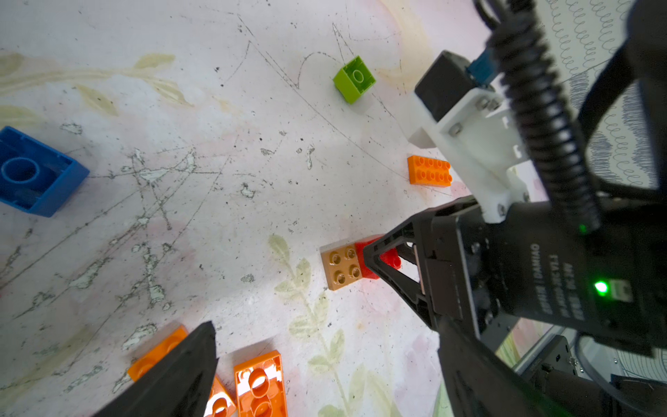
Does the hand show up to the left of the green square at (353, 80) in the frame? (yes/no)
yes

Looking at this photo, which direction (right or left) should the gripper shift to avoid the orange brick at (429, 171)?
left

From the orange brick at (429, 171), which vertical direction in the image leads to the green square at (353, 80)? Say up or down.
up

